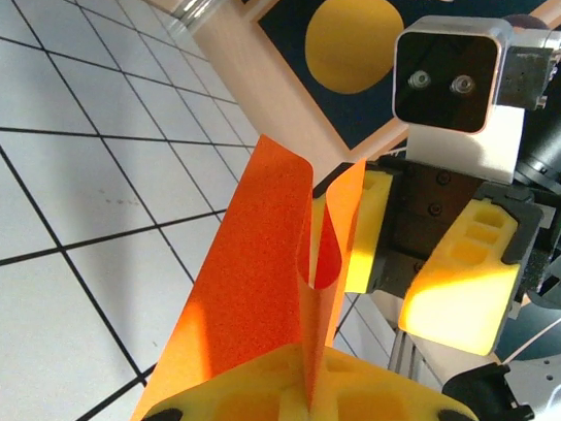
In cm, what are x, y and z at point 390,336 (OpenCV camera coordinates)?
(18.3, 21.1, 66.8)

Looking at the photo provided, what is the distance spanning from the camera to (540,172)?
0.22 m

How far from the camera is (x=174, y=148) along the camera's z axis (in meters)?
0.47

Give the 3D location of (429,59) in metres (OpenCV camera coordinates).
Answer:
(0.061, -0.062, 0.165)

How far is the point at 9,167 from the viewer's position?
0.926 ft

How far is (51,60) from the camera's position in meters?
0.39

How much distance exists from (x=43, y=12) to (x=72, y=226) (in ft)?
0.88

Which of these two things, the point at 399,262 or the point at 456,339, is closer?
the point at 456,339

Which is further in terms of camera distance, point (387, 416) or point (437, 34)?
point (437, 34)

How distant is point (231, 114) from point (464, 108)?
0.57m

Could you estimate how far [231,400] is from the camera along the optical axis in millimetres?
71

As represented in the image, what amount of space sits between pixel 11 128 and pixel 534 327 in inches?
29.38

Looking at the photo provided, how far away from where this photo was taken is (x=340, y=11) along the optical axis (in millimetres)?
740

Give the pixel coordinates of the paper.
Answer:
(263,278)

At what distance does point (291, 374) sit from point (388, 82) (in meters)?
0.72

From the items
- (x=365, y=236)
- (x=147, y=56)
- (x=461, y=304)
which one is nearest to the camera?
(x=461, y=304)

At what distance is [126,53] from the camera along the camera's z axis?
0.52 metres

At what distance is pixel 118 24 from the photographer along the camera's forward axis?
55.1cm
